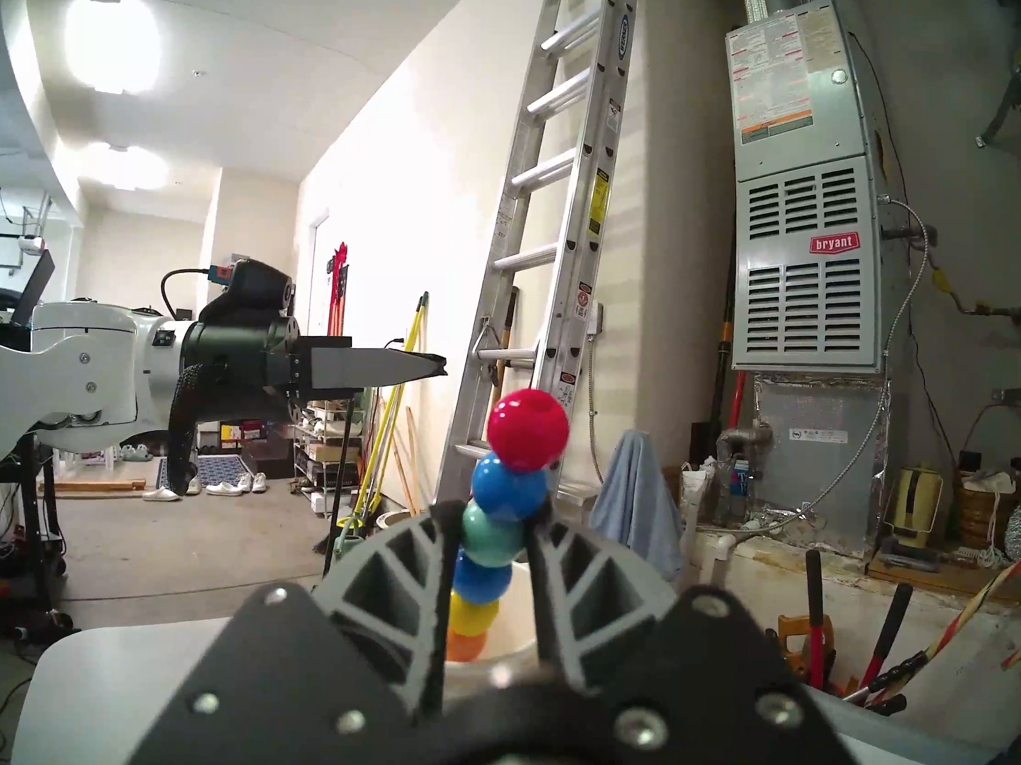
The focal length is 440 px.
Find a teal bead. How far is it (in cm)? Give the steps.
Pixel: (492, 544)
Edges: (476, 564), (497, 520)
Apparent size = √((497 - 476)² + (564 - 520)²) = 49 px
Physical size ≈ 1.2 cm
Depth = focal length × physical size / apparent size = 440 × 1.2 / 49 = 10.8 cm
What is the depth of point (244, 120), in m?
3.655
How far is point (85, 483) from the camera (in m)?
2.932
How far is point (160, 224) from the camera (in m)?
5.425
